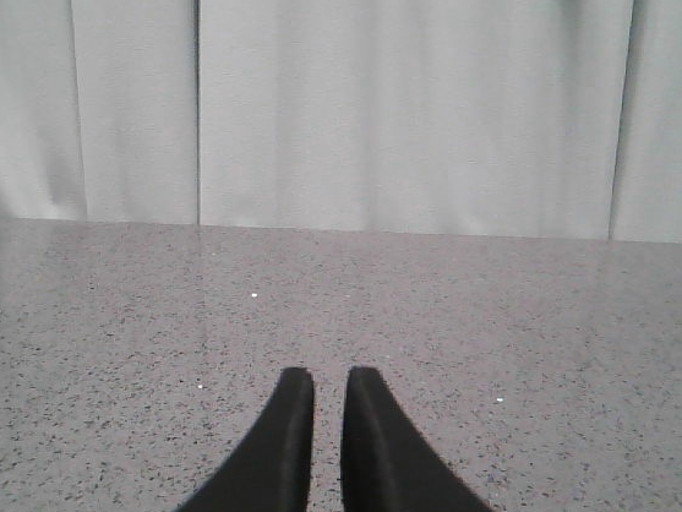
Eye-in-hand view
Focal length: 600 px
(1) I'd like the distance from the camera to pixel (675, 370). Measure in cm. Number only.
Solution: 37.5
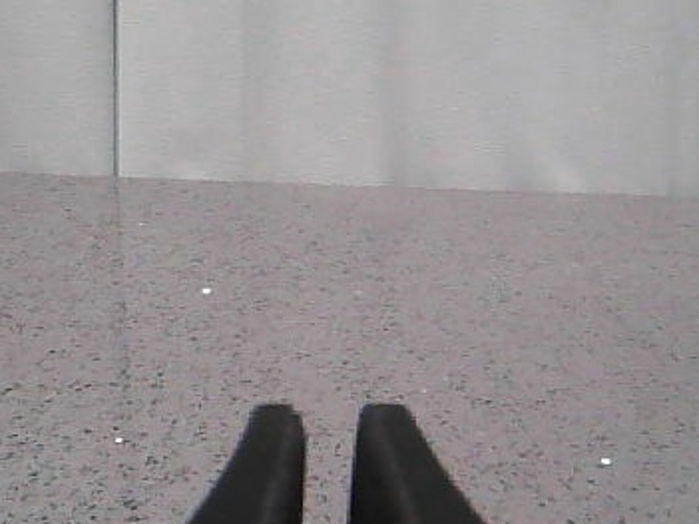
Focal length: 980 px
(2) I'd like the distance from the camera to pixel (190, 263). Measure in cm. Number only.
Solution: 49.9
